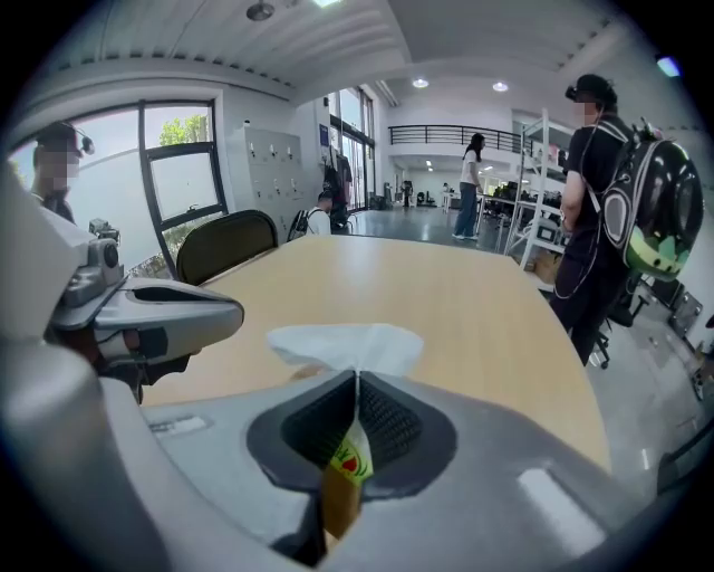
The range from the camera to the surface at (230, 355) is 22.9 cm.
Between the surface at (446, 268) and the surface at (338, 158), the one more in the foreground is the surface at (446, 268).
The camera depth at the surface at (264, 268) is 51.9 cm.
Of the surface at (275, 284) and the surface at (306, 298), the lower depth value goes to the surface at (306, 298).
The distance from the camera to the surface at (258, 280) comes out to 44.6 cm.
